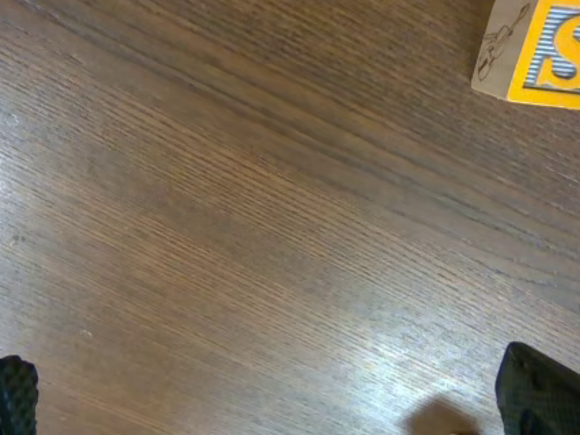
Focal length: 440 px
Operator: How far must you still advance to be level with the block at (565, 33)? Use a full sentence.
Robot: The block at (565, 33) lies ahead of the gripper tips, along the gripper axis, by 6.0 centimetres.
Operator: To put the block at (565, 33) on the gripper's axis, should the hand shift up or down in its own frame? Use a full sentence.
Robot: In the gripper's own frame, pointing straight at the block at (565, 33) requires the gripper to move up.
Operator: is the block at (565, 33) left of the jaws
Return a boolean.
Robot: False
